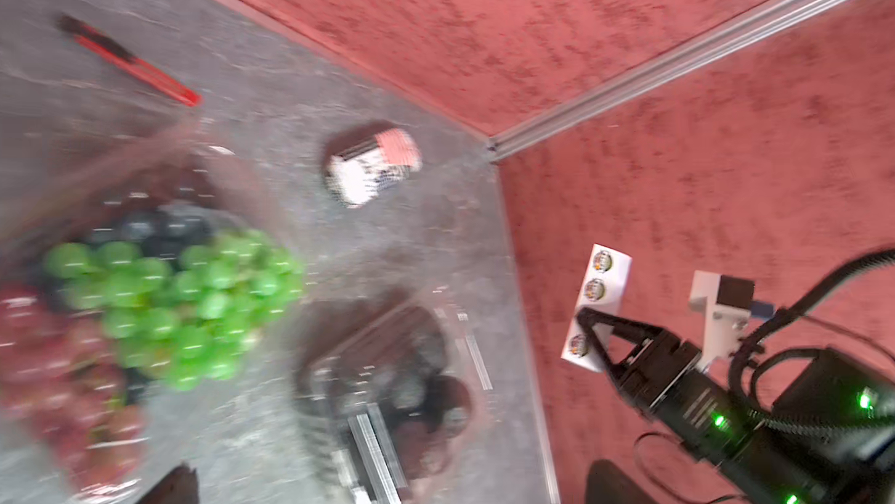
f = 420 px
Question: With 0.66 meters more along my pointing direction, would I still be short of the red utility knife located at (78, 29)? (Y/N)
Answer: N

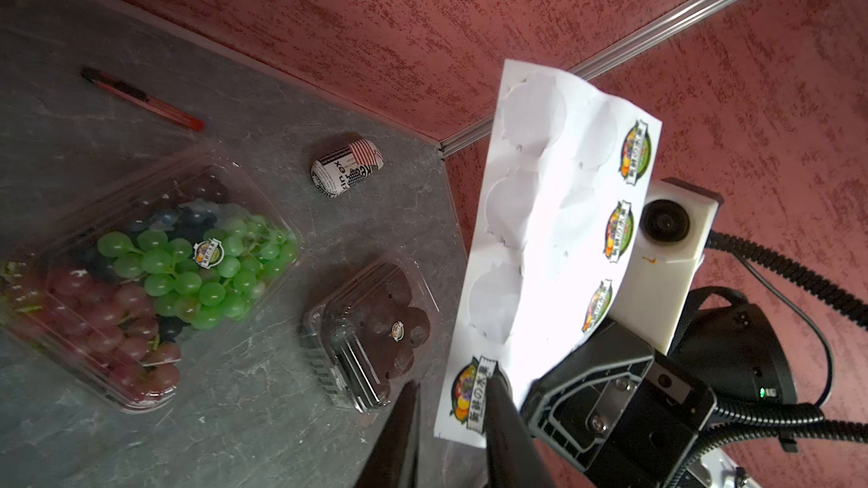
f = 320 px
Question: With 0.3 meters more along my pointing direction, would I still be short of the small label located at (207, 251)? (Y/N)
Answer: N

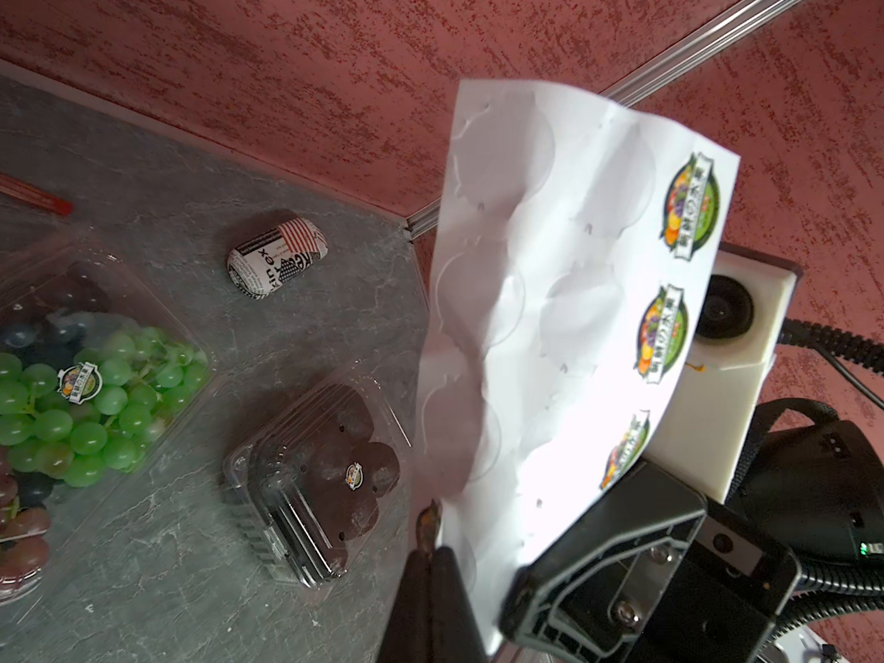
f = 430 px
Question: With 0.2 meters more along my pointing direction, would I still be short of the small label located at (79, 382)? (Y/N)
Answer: N

